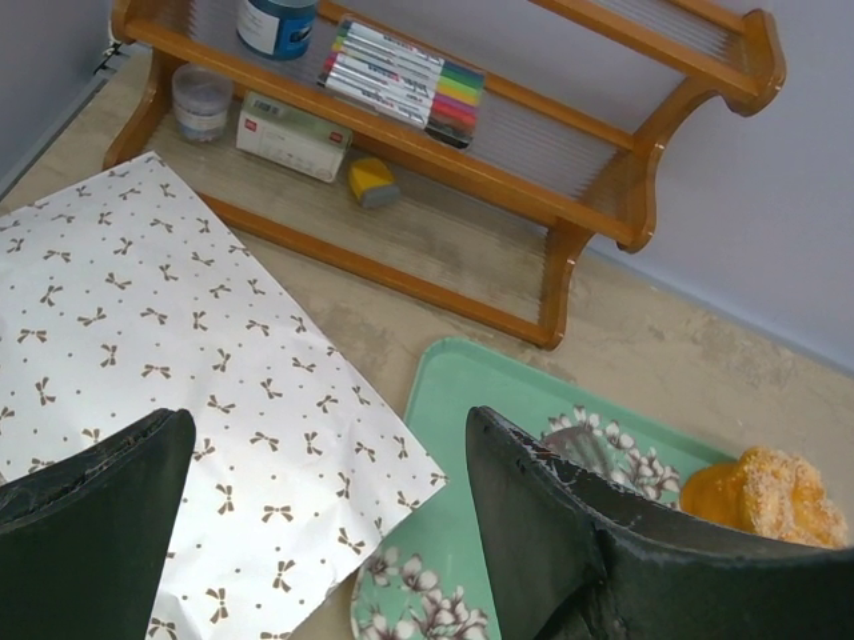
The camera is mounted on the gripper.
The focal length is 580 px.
Query: Is the green floral tray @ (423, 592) less than 70 cm from the gripper's fingertips? (Y/N)
Result: Y.
